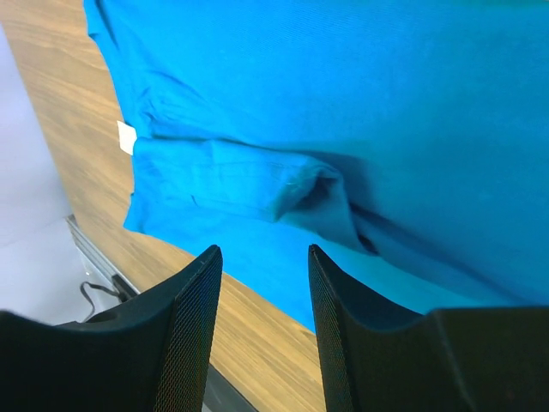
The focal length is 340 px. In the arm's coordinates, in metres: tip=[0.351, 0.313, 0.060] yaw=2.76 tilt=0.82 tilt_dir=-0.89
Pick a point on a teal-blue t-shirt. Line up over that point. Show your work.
Teal-blue t-shirt: at (374, 130)
Where the gripper would land: (301, 228)
Gap right in the image ≈ 0.030 m
Gap up in the image ≈ 0.054 m
Image right, in the arm's axes = (cos(yaw), sin(yaw)) = (cos(2.76), sin(2.76)) = (-0.928, 0.372)
Image up, in the arm's axes = (-sin(yaw), cos(yaw)) = (-0.372, -0.928)
Move = gap right × image right + gap up × image up = 0.030 × (-0.928, 0.372) + 0.054 × (-0.372, -0.928) = (-0.048, -0.039) m
Goal = tip + move = (0.351, 0.313) + (-0.048, -0.039) = (0.303, 0.274) m
Length of the move = √((-0.048)² + (-0.039)²) = 0.062 m
Lined up before the move (within 0.02 m)? 0.062 ≥ 0.02, so no
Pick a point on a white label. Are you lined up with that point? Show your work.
White label: at (126, 132)
Where the gripper would land: (301, 228)
Gap right in the image ≈ -0.200 m
Gap up in the image ≈ 0.008 m
Image right, in the arm's axes = (cos(yaw), sin(yaw)) = (cos(2.76), sin(2.76)) = (-0.928, 0.372)
Image up, in the arm's axes = (-sin(yaw), cos(yaw)) = (-0.372, -0.928)
Move = gap right × image right + gap up × image up = -0.200 × (-0.928, 0.372) + 0.008 × (-0.372, -0.928) = (0.183, -0.082) m
Goal = tip + move = (0.351, 0.313) + (0.183, -0.082) = (0.534, 0.231) m
Length of the move = √(0.183² + (-0.082)²) = 0.201 m
Lined up (within 0.02 m)? 0.201 ≥ 0.02, so no
